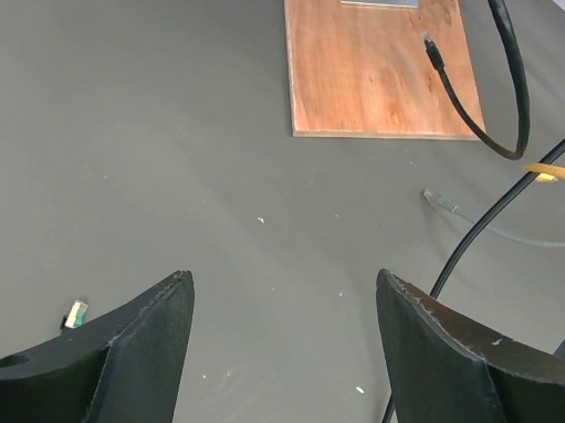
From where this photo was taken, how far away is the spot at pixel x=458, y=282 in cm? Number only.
44.4

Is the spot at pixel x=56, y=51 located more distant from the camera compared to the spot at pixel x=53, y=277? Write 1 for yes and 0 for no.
1

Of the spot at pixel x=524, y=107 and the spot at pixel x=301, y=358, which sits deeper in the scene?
spot at pixel x=301, y=358

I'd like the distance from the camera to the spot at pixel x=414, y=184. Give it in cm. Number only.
47.1

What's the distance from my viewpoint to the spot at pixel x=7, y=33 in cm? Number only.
45.5

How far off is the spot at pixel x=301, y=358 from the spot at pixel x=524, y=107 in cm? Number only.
27.4

